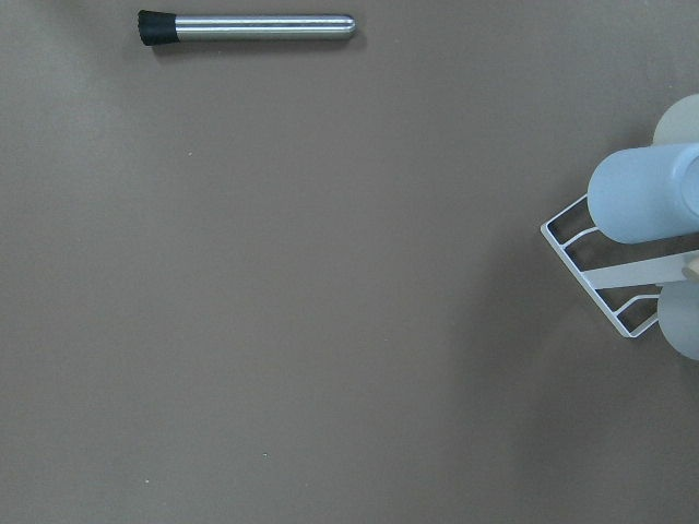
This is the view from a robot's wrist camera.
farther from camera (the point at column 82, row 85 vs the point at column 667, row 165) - the point at column 82, row 85
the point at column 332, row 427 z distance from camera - 18.4 inches
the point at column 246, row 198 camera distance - 19.2 inches
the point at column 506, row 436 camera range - 18.5 inches
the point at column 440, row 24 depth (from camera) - 19.9 inches
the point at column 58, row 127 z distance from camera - 19.5 inches
